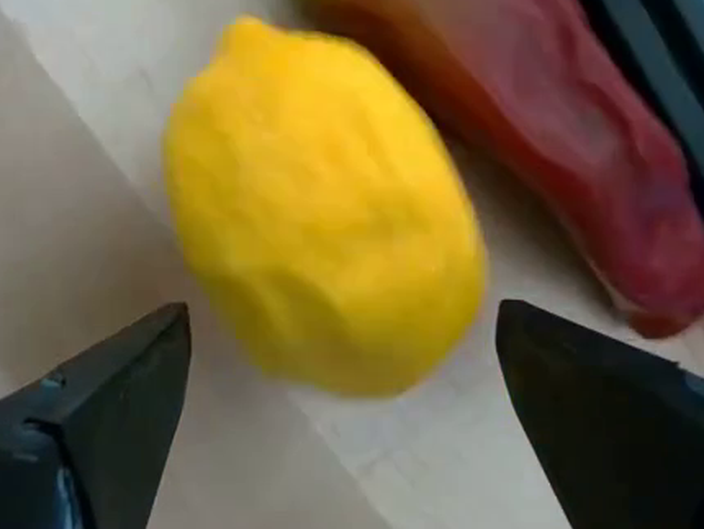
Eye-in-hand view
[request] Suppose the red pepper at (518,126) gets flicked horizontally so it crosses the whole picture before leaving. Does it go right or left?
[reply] left
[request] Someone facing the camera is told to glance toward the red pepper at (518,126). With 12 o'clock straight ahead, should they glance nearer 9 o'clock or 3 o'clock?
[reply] 9 o'clock
